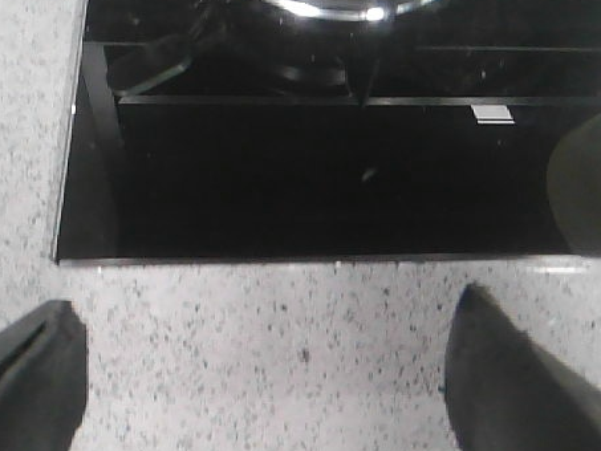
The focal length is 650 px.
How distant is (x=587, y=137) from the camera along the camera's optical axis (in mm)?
348

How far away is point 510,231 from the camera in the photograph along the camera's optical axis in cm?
31.6

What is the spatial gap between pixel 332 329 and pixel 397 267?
4.4cm

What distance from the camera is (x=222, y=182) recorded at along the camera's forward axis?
313mm

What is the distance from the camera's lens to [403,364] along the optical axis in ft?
0.928

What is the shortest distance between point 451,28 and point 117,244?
22.8 centimetres

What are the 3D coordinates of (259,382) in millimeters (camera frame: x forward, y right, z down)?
(273, -17, 65)

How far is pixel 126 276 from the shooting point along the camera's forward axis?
288 mm

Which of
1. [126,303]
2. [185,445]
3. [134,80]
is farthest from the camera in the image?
[134,80]

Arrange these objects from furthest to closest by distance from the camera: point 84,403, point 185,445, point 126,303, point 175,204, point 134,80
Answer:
point 134,80
point 175,204
point 126,303
point 185,445
point 84,403

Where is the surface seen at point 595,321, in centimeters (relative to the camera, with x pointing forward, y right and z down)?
(30.2, 13.3, 4.3)

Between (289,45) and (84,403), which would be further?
(289,45)

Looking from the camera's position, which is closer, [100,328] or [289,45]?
[100,328]

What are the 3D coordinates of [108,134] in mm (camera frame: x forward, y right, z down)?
(320, -95, -45)

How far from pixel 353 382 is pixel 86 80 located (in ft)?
0.666

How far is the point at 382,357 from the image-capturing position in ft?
0.929

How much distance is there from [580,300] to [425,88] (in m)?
0.134

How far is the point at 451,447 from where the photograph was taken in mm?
268

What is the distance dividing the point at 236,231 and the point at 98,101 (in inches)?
4.05

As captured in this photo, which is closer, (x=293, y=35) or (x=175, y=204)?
(x=175, y=204)

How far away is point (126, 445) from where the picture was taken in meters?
0.255

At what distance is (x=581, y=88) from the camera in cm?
36.5

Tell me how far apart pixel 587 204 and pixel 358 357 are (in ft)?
0.466
